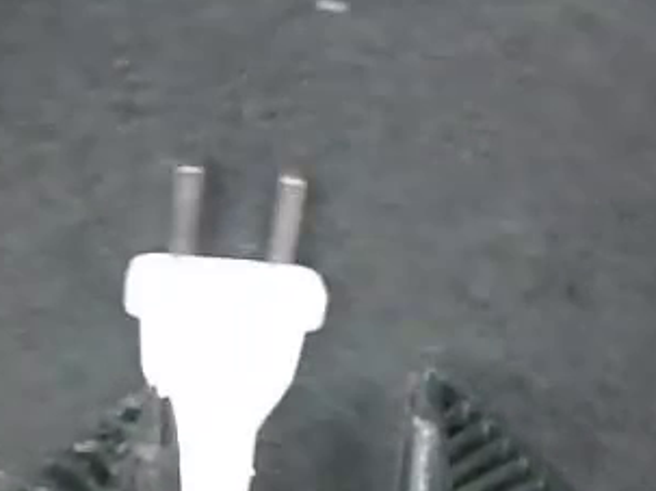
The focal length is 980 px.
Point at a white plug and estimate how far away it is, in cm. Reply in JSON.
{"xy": [226, 323], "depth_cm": 12.3}
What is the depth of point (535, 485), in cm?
10.6
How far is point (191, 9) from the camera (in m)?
0.12
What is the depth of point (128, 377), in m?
0.14
